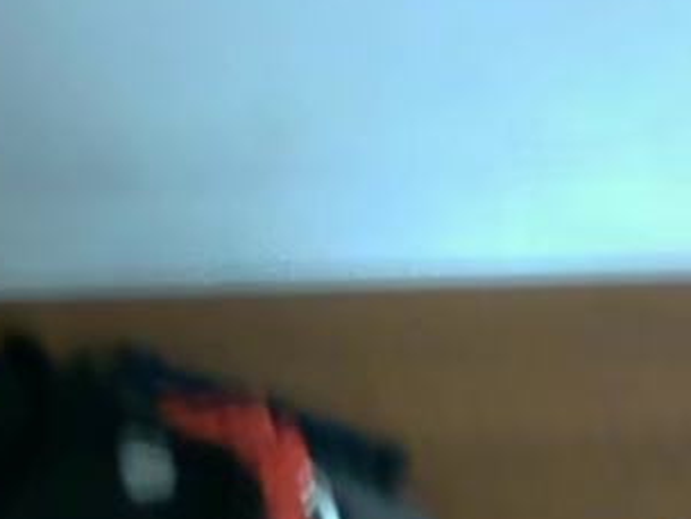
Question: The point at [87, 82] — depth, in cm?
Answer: Depth: 47.9 cm.

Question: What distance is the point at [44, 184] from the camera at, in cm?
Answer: About 53.7 cm.

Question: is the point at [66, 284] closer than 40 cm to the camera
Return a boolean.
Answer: false

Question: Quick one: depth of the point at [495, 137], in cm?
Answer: Approximately 53.9 cm.

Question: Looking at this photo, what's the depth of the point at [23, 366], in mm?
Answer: 381 mm, roughly.

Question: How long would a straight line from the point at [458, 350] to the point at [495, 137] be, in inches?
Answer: Roughly 6.8 in.

